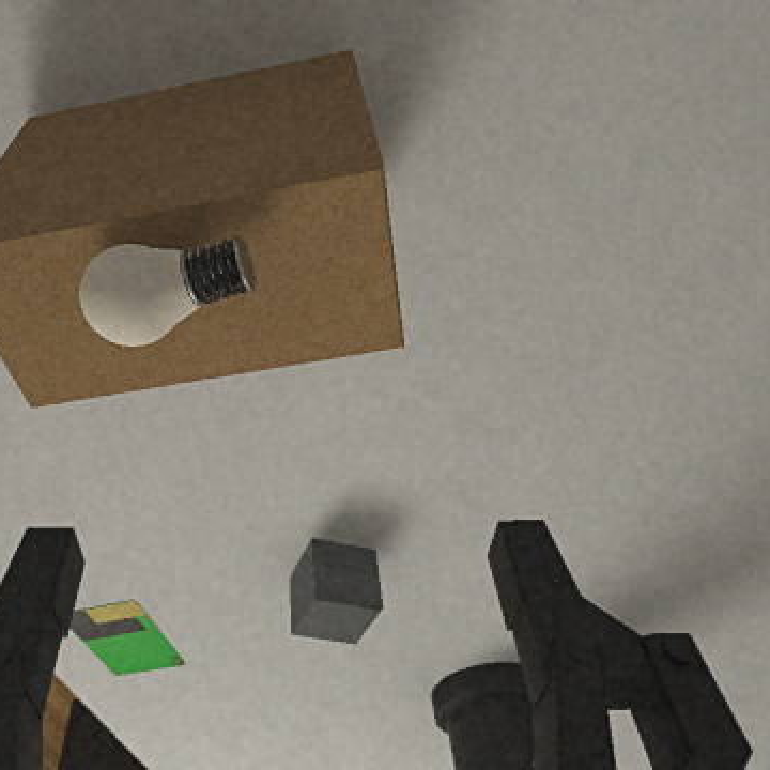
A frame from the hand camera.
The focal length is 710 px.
[INFO] nearest fingertip candidate the card vs the box seen at (187, 191): The box.
[INFO] the bulb lateral position vs fingertips: 2.8 cm to the left.
[INFO] sideways move to the point at (315, 576): 1.5 cm to the right.
[INFO] hand lateral shift for the block seen at (334, 591): 2.5 cm to the right.
